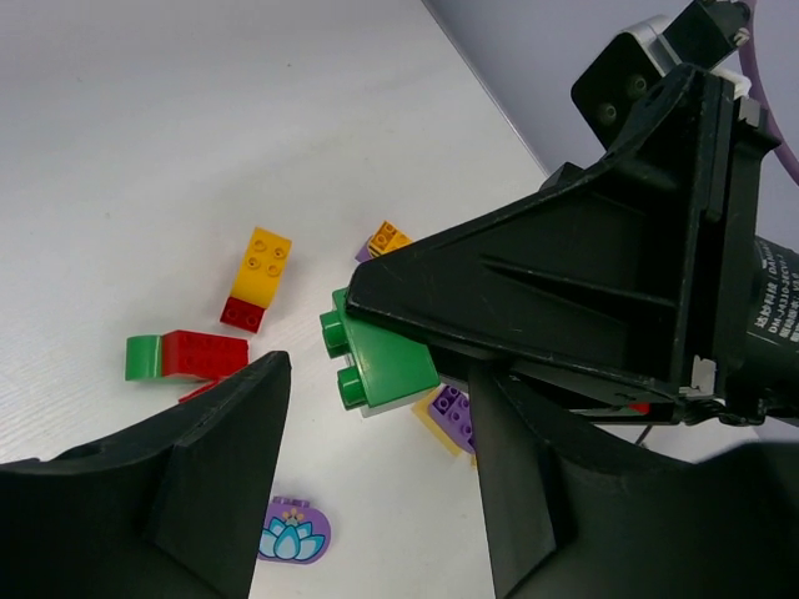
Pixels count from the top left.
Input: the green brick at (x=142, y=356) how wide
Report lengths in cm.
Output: 2.4
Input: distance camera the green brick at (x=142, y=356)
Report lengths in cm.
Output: 34.5
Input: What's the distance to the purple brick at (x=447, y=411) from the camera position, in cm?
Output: 42.5
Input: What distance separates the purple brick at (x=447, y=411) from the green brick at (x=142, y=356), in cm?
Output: 24.5
